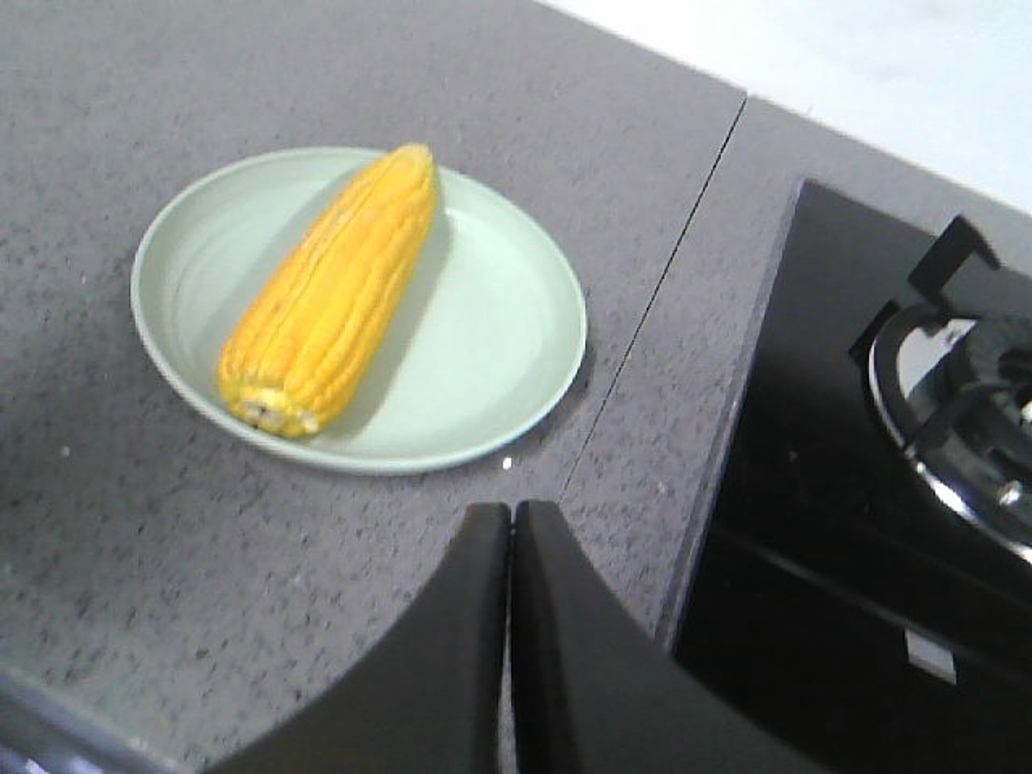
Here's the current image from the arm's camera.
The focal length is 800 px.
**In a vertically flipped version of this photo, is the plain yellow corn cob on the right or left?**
left

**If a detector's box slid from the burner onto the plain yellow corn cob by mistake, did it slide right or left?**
left

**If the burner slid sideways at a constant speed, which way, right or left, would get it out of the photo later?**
left

